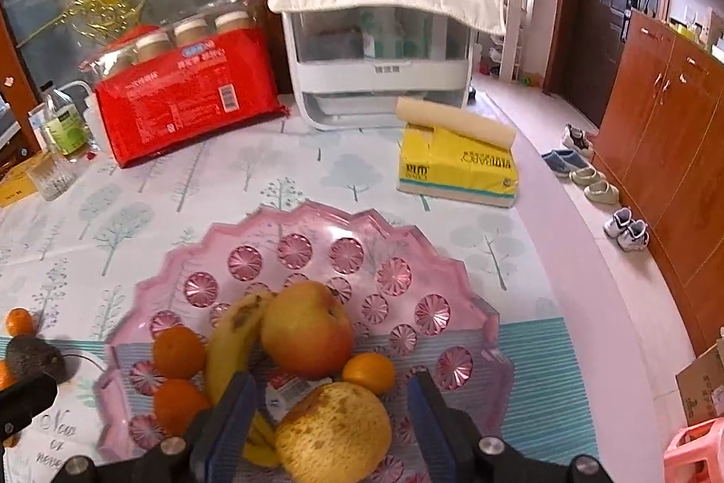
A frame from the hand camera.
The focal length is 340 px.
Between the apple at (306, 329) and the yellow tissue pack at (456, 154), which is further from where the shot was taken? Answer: The yellow tissue pack
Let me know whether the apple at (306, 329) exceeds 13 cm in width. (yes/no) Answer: No
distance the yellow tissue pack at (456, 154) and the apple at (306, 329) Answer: 25.6 cm
